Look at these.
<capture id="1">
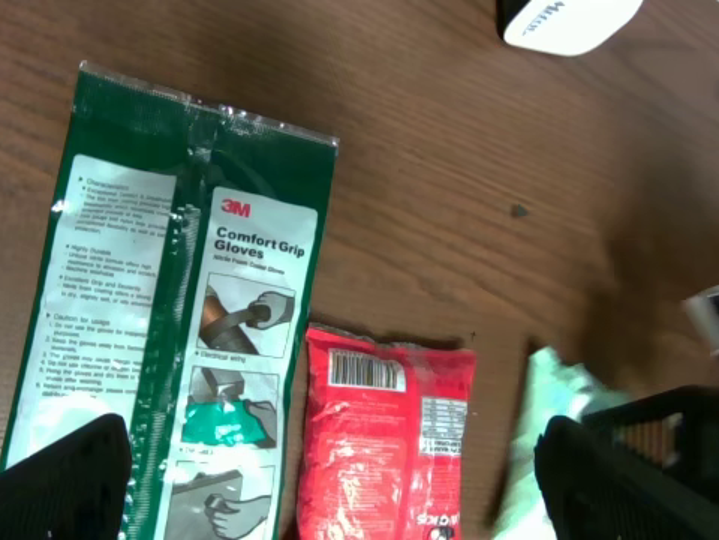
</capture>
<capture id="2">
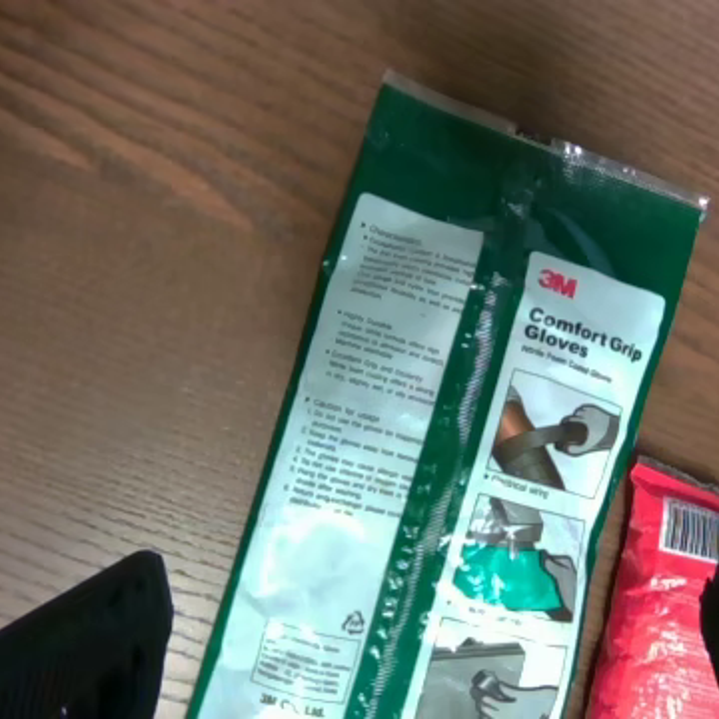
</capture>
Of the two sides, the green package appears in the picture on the right.
